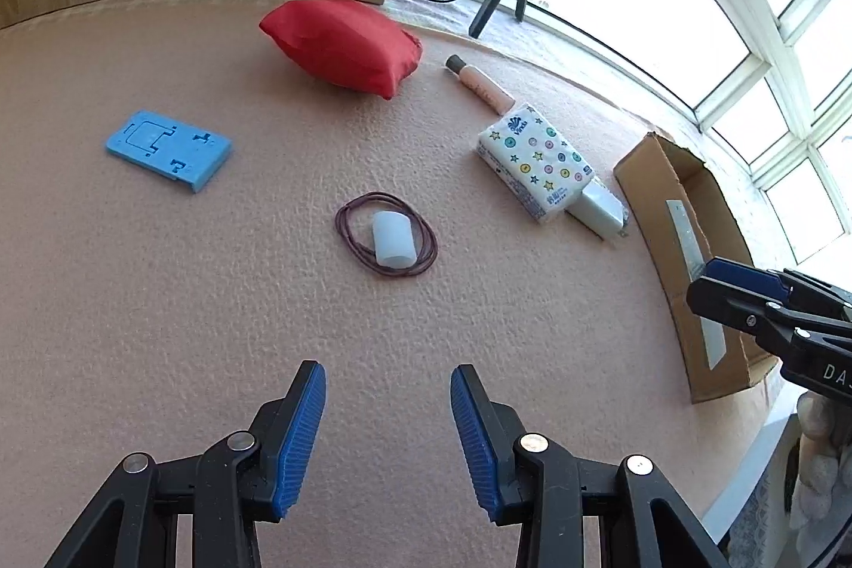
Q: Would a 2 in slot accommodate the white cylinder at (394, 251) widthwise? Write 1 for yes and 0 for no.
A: 1
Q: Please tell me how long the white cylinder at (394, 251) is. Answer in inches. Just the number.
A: 1.2
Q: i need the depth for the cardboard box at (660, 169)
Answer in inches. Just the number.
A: 10.3
